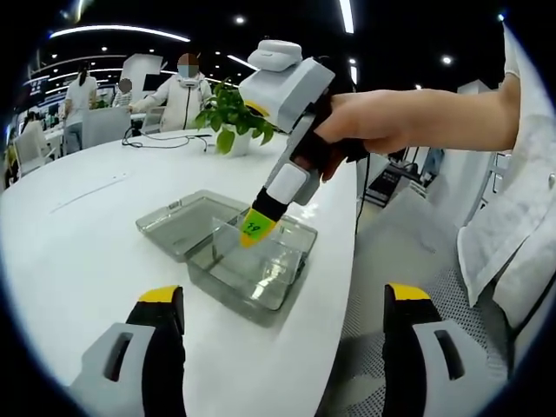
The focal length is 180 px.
[request] Taking depth into account, what's the distance between the spot at (300, 320) and the box seen at (282, 281)?
[reply] 5.9 centimetres.
[request] Could you estimate how far the spot at (130, 216) is from the camera?
[reply] 24.7 centimetres.
[request] Please tell me the depth of the box seen at (282, 281) as seen from the camera.
[reply] 22.9 centimetres.
